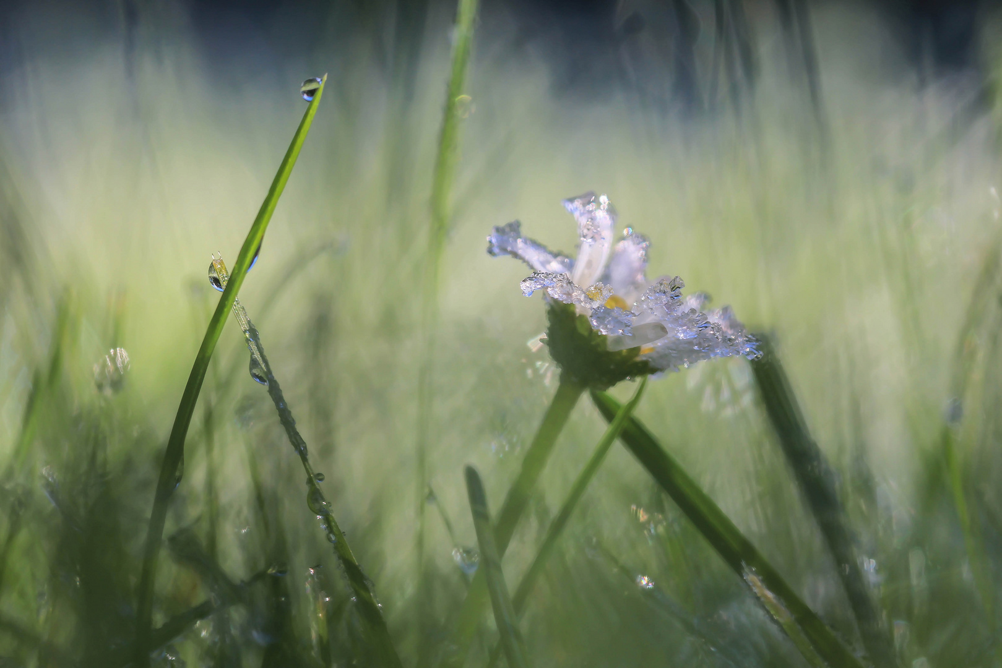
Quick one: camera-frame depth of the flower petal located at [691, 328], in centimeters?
4.8 centimeters

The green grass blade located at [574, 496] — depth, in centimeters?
4.5 centimeters

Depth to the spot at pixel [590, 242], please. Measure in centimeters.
6.0 centimeters

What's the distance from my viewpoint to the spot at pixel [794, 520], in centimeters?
6.1 centimeters

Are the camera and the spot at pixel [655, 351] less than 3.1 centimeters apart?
nope

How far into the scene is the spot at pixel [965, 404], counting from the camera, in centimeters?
7.1 centimeters

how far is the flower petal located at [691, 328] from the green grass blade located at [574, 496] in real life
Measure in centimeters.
1.3 centimeters

